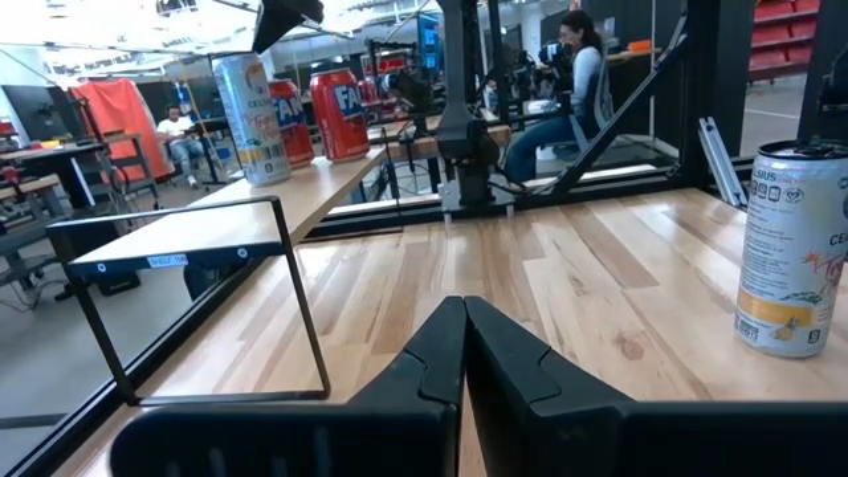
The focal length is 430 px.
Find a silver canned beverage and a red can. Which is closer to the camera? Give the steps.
Silver canned beverage: at (236, 68), depth ≈ 49.4 cm
Red can: at (337, 101), depth ≈ 58.0 cm
Comparison: 49.4 < 58.0
Answer: silver canned beverage
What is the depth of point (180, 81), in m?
4.02
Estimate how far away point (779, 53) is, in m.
4.19
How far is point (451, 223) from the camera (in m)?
0.75
